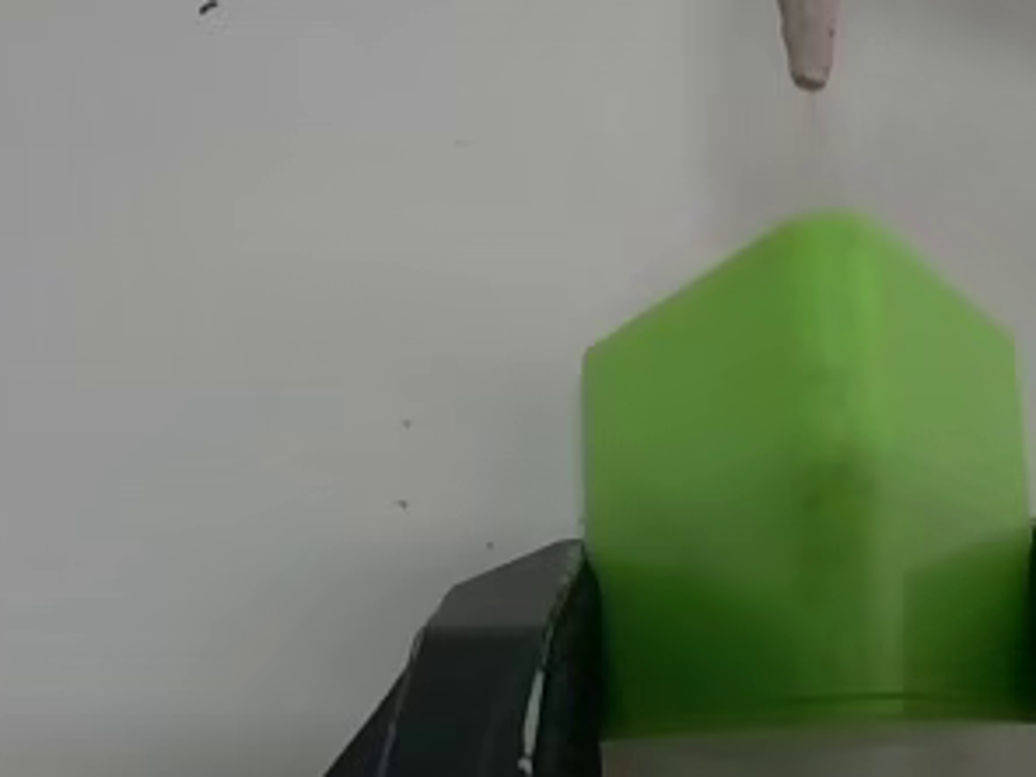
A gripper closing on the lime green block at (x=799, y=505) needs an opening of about three centimetres.
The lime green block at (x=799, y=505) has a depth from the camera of eight centimetres.
